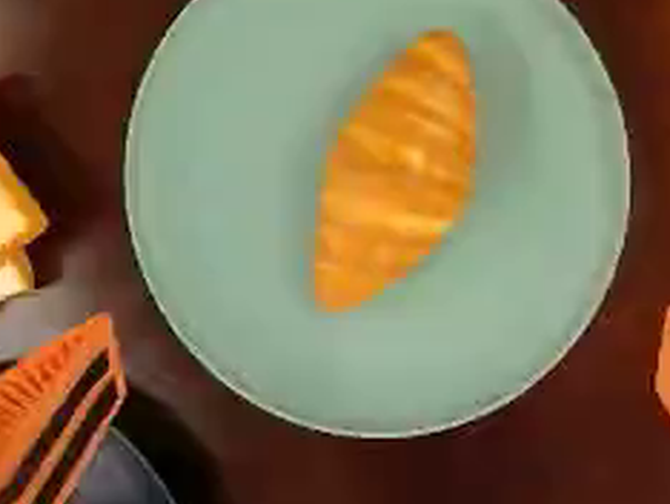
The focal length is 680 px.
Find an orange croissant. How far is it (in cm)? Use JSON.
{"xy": [396, 170], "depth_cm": 30.5}
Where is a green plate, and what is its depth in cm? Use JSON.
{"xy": [233, 307], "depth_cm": 36.6}
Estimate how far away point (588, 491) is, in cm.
34.2
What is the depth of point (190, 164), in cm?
36.6
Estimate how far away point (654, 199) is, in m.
0.329
